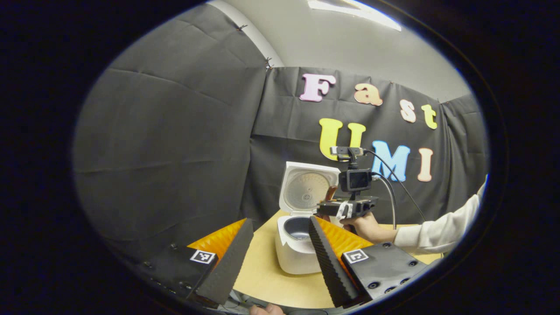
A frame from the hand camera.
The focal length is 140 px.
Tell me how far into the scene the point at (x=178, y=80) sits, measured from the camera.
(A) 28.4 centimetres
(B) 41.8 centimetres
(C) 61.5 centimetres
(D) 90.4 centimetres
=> B
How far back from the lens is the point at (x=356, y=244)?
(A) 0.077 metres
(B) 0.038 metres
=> A
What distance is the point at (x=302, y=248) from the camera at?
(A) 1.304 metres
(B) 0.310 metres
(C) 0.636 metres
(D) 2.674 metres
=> B
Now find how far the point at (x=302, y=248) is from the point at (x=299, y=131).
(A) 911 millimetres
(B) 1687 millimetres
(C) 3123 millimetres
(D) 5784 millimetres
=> A
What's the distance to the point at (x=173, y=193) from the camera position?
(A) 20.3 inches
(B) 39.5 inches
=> A
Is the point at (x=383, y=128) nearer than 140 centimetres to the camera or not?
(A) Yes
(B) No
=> A
